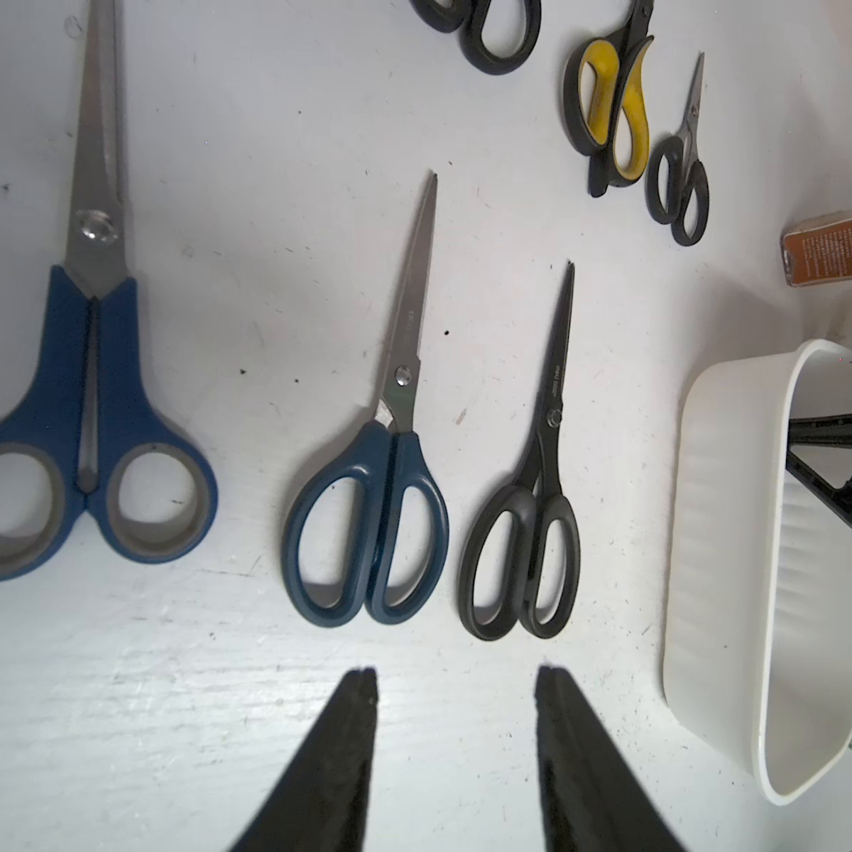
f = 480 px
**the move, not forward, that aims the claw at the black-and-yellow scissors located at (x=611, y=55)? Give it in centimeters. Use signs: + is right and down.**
[7.8, -13.3]

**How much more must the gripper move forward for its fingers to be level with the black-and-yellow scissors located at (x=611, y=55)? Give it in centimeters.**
23.5

